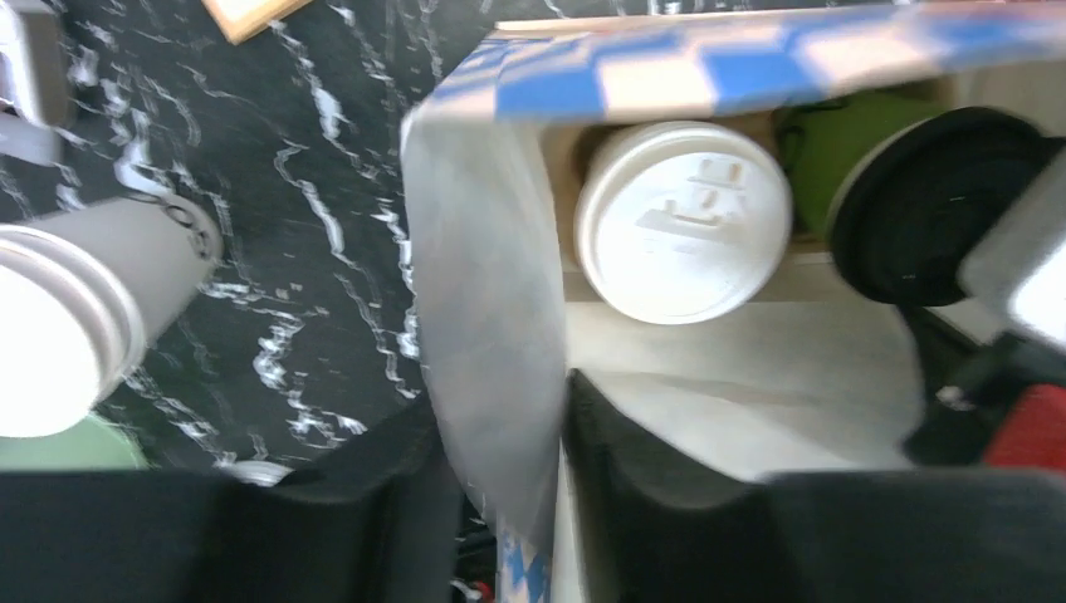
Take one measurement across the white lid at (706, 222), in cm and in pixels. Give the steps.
Real span ≈ 9.0 cm
Edge pixels: (577, 222), (791, 222)
Span in the image = 791 − 577 = 214 px
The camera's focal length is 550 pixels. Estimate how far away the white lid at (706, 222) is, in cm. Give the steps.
Distance = focal length × real span ÷ span in the image = 550 × 9.0 ÷ 214 = 23.1 cm
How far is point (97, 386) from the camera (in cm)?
23.1
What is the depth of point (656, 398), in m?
0.242
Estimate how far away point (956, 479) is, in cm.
3.3
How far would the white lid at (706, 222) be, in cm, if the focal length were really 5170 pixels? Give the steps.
Distance = focal length × real span ÷ span in the image = 5170 × 9.0 ÷ 214 = 217.4 cm
